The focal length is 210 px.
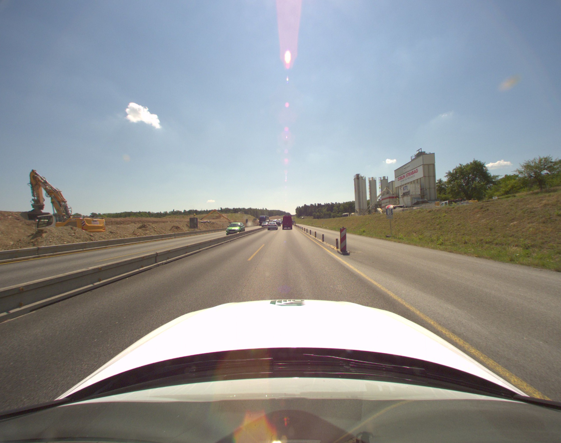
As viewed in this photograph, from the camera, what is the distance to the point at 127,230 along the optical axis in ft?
162

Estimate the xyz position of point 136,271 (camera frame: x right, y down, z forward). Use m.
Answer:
(-4.48, 1.52, 6.35)

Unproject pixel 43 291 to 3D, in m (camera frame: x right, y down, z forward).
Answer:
(-4.57, 1.34, 3.98)

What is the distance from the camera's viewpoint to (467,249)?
10108 mm

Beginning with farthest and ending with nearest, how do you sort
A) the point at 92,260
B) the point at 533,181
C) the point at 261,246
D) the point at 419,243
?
the point at 533,181 → the point at 419,243 → the point at 261,246 → the point at 92,260

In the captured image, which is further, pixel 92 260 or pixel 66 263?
pixel 92 260

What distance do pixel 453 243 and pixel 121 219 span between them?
65.0 m

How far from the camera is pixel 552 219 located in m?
10.6

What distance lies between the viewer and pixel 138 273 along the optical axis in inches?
253

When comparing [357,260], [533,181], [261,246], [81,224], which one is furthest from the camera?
[533,181]

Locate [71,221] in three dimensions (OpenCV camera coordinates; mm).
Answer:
(-21701, 119, 21413)

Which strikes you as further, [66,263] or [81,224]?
[81,224]

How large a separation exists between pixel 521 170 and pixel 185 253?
2447 inches

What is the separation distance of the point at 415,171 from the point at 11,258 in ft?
228

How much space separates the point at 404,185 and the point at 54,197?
74.9 m

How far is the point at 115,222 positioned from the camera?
4903 centimetres

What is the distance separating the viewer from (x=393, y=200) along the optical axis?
6661cm

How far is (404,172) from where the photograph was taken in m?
63.9

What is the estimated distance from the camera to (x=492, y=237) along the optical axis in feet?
39.1

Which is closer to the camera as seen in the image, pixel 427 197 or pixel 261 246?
pixel 261 246

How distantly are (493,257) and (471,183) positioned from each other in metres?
58.2

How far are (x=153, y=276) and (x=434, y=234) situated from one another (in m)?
18.8

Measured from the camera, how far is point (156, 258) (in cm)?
745
